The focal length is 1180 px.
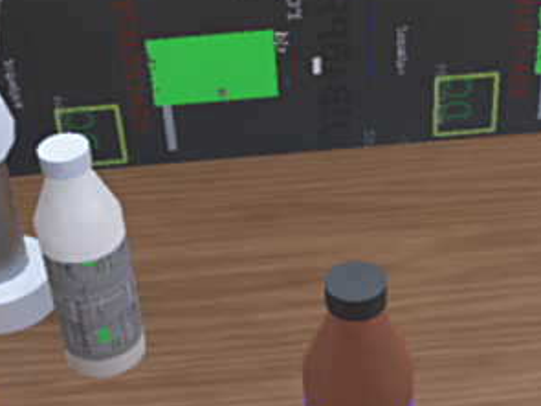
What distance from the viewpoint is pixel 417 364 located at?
0.768 m

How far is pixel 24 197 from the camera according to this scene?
952 millimetres

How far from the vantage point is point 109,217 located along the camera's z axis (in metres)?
0.719

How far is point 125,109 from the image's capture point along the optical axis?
1.025 meters

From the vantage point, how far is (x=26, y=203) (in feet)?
3.103

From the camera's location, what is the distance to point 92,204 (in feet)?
2.332
